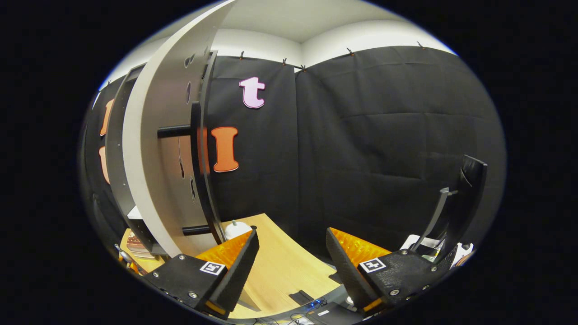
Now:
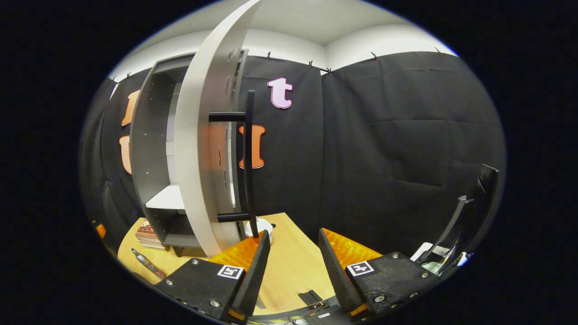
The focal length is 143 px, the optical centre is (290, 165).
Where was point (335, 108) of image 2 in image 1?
[309, 105]
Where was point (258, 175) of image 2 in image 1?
[233, 177]
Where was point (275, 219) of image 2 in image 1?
[255, 220]
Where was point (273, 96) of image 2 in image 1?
[245, 96]
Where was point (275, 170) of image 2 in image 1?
[250, 171]
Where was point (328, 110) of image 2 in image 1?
[301, 107]
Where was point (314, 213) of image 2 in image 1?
[294, 212]
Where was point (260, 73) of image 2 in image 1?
[232, 73]
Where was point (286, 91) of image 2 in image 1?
[258, 90]
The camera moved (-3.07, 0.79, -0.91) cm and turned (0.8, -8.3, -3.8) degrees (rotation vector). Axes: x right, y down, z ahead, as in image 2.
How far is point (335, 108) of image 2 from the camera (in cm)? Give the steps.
In image 1: (309, 105)
Lens distortion: too large to triangulate
Depth ≈ 104.2 cm
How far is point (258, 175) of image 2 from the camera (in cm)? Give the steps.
In image 1: (233, 177)
Lens distortion: small
Corrected for the turn = (233, 177) rotated by (-0.8, 8.3, 3.8) degrees = (255, 175)
Parallax in x = 255 - 258 = -3 px, too small to triangulate
Depth ≈ 98.6 cm
